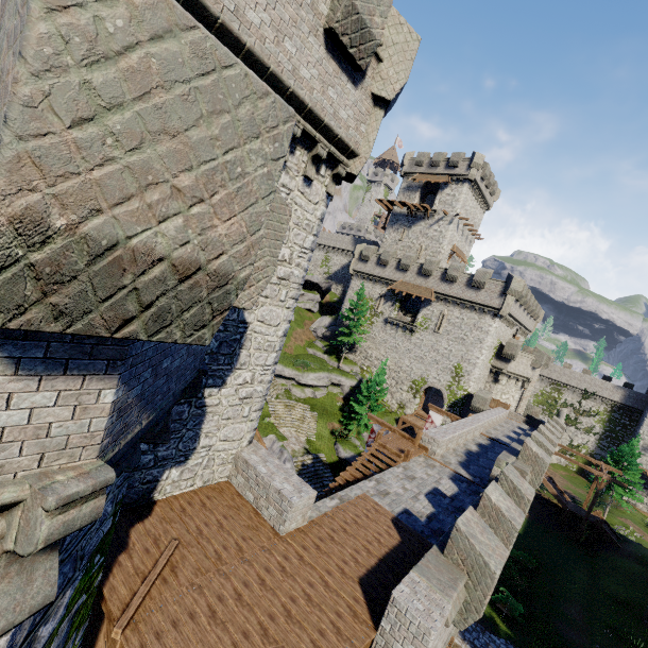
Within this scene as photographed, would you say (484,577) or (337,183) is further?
(337,183)

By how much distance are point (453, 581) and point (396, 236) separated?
4656 cm

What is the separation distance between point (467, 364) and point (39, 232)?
38679mm

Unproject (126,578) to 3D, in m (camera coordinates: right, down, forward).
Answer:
(-3.78, 4.90, 6.54)

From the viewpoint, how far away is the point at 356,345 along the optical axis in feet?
146

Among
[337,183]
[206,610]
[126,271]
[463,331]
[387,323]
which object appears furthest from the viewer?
[387,323]

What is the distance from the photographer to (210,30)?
6186mm

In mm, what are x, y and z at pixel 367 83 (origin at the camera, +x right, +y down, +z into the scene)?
(1158, -6402, 9139)

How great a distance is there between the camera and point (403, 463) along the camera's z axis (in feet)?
51.4

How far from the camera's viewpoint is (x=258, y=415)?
1073 centimetres

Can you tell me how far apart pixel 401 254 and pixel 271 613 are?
4658cm

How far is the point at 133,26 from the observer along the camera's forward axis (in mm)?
1582

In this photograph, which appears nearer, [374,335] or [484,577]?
[484,577]

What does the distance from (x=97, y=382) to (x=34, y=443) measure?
1.76 ft

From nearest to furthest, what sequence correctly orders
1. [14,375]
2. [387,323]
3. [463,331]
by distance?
[14,375] → [463,331] → [387,323]

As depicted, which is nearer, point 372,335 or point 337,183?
point 337,183

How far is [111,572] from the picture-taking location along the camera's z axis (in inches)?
259

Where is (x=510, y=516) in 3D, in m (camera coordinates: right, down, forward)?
(5.78, 5.97, 10.31)

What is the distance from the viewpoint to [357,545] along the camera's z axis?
9.37m

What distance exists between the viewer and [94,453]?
2.75m

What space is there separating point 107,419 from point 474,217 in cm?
5455

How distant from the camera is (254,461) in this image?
1004 cm

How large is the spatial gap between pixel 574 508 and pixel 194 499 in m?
44.5
